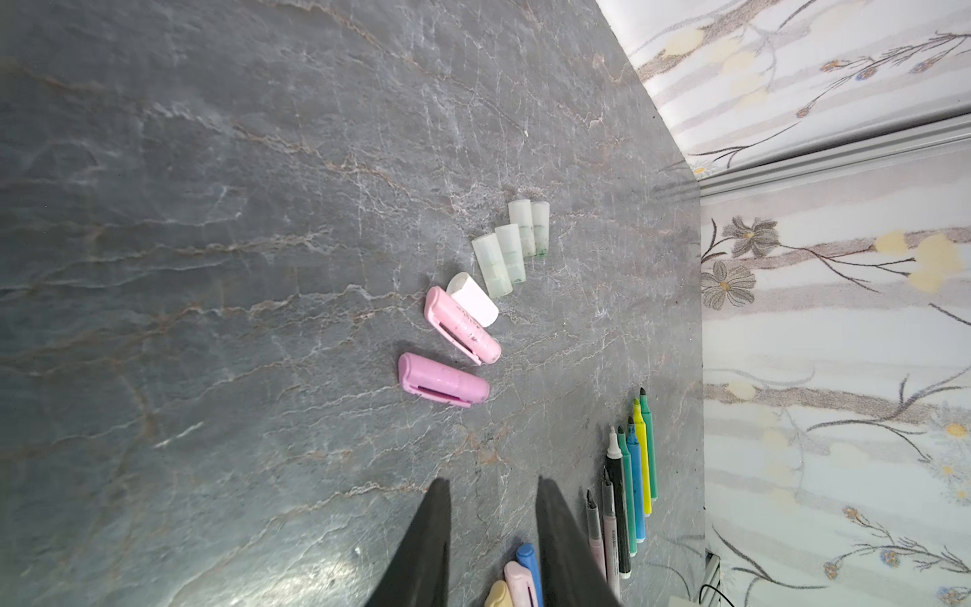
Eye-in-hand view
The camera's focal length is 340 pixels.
Is the white cap @ (463, 289) on the left or right of the gripper as seen in the photo? Reply in plain English.
To bring the tool in line with the white cap @ (463, 289), nudge it left.
The distance from the gripper fingertips to the purple pen cap @ (443, 384) is what? (in millimeters) Reply in plain English.
The purple pen cap @ (443, 384) is located 85mm from the end effector's fingertips.
Which way in the onboard image, up or down, gets the tool pointing at the white cap @ (463, 289)? Reply in plain English.
In the camera picture, the vertical way to aim at the white cap @ (463, 289) is up.
how far do I still have to push forward to be even with the white cap @ (463, 289)
(in millimeters) Reply in plain English.
Only counting the approach direction, the white cap @ (463, 289) is forward of the fingertip plane by 105mm.
